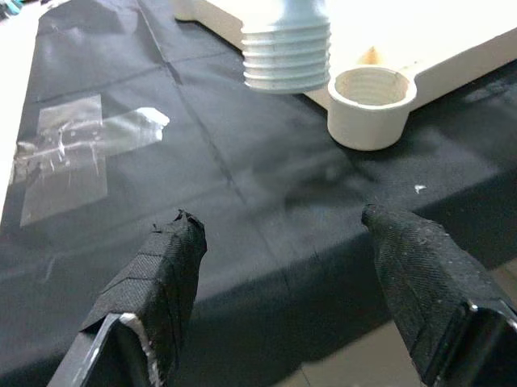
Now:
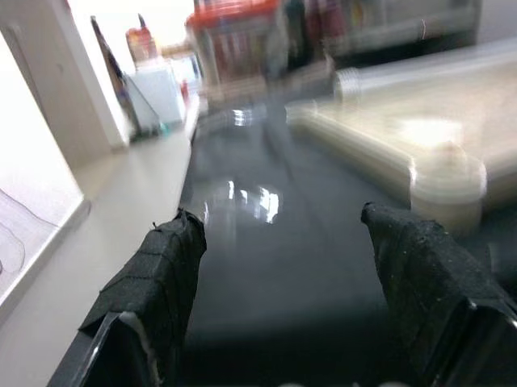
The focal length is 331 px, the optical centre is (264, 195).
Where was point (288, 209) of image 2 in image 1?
[179, 139]
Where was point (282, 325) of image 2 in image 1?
hidden
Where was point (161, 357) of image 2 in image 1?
on the gripper
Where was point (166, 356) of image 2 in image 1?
on the gripper
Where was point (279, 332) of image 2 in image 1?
hidden
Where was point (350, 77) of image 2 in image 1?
out of view
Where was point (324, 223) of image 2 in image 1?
[224, 156]
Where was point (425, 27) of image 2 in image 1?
out of view
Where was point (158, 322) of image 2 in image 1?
on the gripper
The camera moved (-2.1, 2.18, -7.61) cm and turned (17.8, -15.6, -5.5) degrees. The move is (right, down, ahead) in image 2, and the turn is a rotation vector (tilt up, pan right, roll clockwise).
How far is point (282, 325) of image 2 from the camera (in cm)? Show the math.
In image 1: hidden, so can't triangulate
Estimated depth ≈ 21.9 cm
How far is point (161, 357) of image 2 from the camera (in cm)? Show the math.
In image 1: it moves with the camera, so can't triangulate
Estimated depth ≈ 7.1 cm
